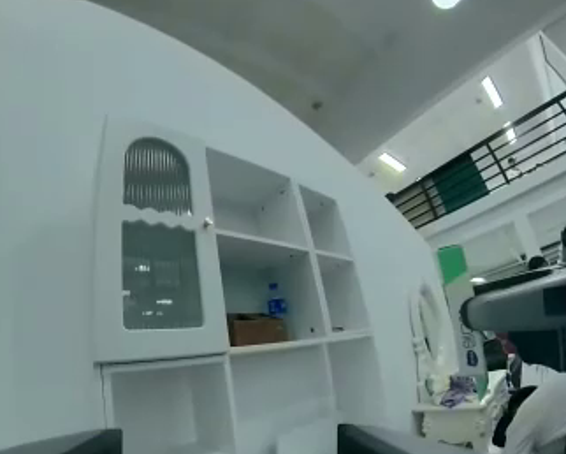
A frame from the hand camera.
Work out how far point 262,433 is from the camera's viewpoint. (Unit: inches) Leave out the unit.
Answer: 30.7
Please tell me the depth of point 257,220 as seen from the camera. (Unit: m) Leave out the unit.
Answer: 1.232
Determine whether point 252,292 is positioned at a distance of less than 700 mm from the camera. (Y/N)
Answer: N
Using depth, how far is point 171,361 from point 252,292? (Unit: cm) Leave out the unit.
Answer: 54.8
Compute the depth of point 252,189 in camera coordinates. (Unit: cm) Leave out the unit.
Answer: 108.5
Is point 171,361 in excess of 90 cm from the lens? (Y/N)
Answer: N
